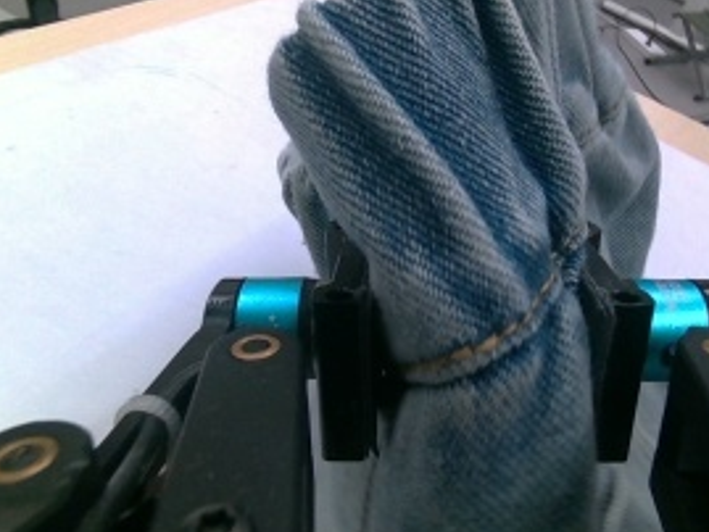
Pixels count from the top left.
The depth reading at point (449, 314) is 8 centimetres.
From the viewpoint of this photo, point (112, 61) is 32 centimetres away.
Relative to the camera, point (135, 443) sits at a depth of 7 centimetres.
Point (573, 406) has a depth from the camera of 8 centimetres.
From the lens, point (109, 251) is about 23 centimetres away.
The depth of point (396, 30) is 8 centimetres.
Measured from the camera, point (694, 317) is 8 centimetres away.
